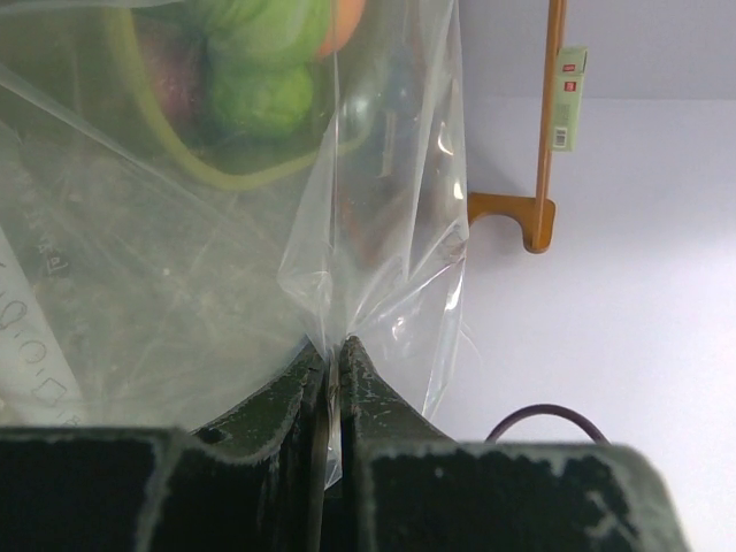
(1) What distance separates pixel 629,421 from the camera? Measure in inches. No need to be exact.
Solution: 30 inches.
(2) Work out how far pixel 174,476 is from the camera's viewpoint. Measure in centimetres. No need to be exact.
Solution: It's about 3 centimetres away.
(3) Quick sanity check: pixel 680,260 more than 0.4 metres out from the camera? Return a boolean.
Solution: True
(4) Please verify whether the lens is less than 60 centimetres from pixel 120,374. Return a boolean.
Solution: True
